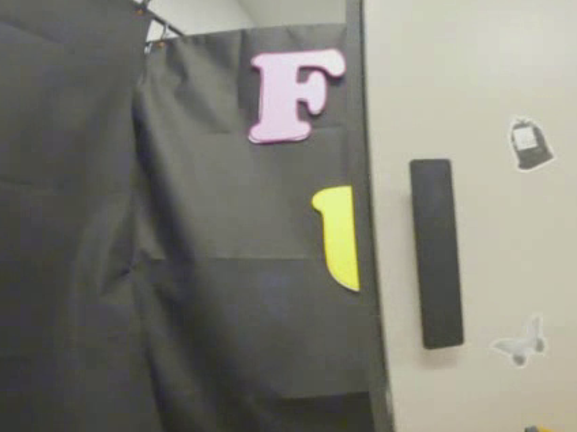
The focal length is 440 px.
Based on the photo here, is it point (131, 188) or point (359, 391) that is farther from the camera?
point (131, 188)

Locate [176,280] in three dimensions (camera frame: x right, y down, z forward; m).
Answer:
(-0.350, 0.218, 1.292)

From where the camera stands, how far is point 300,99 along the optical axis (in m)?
1.46

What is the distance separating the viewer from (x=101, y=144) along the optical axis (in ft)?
4.18

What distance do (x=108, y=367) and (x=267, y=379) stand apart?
466mm

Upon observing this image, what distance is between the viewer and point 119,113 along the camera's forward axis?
4.497ft

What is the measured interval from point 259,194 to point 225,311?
414 mm

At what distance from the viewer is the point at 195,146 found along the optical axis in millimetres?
1413

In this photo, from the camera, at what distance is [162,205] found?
4.443 ft

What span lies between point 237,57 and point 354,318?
44.07 inches

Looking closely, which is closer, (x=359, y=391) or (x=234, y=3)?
(x=359, y=391)

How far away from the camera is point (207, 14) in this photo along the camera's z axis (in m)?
2.82

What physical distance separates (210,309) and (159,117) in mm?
737

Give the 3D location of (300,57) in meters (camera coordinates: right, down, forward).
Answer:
(0.015, -0.652, 1.501)

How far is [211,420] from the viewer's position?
120.2cm

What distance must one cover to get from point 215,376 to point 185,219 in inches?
21.41

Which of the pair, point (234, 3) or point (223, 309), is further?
point (234, 3)

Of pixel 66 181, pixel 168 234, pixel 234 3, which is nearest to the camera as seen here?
pixel 66 181

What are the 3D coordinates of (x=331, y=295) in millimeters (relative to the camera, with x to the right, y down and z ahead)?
(116, 257, 1217)

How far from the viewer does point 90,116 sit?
1.24 meters

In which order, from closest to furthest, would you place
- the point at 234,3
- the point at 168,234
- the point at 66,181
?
the point at 66,181
the point at 168,234
the point at 234,3

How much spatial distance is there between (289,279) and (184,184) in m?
0.48

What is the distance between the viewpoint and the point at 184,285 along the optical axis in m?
1.28
